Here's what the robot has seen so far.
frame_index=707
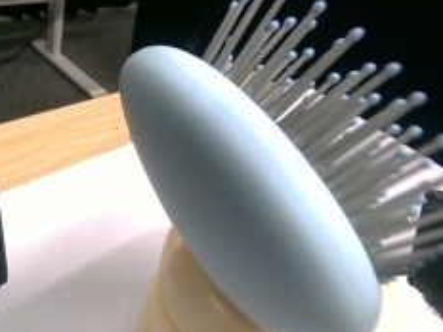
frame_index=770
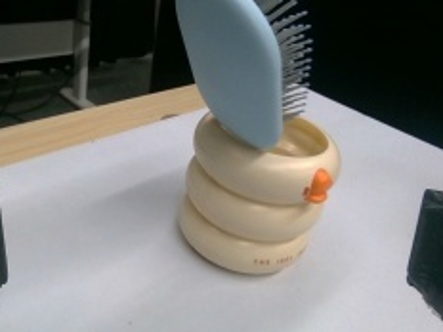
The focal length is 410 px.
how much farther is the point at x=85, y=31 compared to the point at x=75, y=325 approx. 147.3 cm
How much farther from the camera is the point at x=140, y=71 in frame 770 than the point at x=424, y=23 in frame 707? 159.3 cm
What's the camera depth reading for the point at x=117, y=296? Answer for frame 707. approx. 24.5 cm
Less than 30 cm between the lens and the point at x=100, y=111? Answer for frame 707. no
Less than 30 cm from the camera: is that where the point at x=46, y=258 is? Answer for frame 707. yes
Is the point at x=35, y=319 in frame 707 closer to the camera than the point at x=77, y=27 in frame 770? yes
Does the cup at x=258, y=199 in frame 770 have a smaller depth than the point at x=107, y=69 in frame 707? yes
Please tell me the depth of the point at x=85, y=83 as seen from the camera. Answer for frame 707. approx. 158.9 cm
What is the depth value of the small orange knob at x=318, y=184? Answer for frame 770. approx. 26.4 cm
